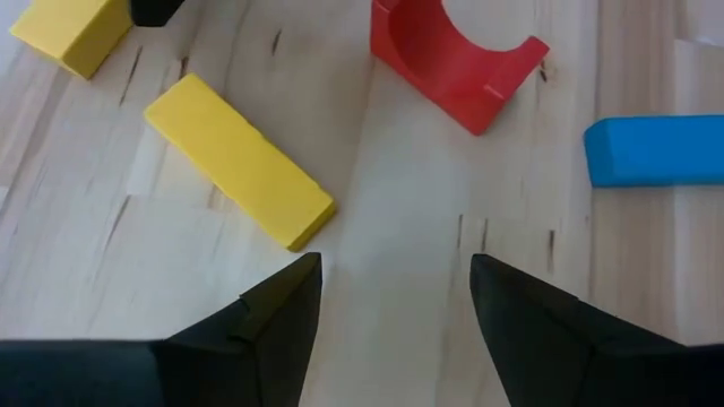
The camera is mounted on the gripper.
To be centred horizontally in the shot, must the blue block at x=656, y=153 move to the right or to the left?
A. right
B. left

B

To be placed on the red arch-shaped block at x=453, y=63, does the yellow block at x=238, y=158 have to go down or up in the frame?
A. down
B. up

B

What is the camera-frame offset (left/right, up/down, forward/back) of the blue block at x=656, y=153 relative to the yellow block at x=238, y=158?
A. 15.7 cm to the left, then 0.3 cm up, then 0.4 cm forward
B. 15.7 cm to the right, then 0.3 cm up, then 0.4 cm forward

B

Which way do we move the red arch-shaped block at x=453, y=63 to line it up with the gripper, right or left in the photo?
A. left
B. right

A

